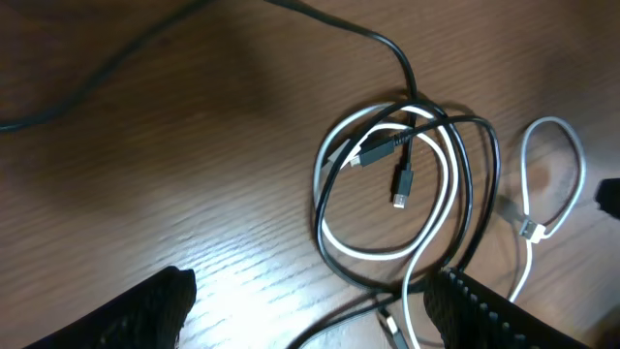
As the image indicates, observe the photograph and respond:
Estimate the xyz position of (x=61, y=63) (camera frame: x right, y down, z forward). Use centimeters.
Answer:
(-10.4, -4.6, 12.9)

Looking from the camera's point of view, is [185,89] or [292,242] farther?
[292,242]

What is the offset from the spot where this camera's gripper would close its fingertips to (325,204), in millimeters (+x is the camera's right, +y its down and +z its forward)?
(8, -18, 76)

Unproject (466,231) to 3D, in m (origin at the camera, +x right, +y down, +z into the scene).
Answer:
(0.105, 0.038, 0.214)

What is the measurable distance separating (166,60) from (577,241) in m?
0.34

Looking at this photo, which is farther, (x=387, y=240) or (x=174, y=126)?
(x=387, y=240)

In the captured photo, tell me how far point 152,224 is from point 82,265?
33mm

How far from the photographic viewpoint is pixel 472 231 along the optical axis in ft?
0.72

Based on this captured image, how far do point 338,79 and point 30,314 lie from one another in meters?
0.18

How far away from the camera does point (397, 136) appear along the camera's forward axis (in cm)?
18.3

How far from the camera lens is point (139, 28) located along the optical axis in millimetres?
137

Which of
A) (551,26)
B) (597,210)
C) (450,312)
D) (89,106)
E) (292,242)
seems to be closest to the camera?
(450,312)

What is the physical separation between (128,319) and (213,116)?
0.10 metres

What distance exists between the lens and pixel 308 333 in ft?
0.60

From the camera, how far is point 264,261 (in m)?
0.17

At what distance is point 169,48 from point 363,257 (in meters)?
0.15

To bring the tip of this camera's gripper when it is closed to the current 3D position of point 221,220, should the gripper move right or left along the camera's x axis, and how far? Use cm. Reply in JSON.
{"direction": "left", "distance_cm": 4.5}

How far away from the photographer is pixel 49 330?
0.453 ft

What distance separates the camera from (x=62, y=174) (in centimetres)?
13.3

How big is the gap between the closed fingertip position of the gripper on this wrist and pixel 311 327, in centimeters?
10.5

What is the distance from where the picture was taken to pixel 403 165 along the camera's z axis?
0.634 ft

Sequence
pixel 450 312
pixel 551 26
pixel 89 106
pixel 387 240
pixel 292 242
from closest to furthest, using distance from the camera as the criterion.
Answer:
pixel 450 312 < pixel 89 106 < pixel 292 242 < pixel 387 240 < pixel 551 26

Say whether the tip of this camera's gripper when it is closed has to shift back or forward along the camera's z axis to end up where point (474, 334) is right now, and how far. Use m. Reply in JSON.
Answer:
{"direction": "back", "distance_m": 0.018}

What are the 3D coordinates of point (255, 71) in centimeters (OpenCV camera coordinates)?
(-2.8, -5.2, 15.6)

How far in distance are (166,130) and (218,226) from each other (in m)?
0.05

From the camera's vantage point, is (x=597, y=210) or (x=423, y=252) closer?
(x=423, y=252)

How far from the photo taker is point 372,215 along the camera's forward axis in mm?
190
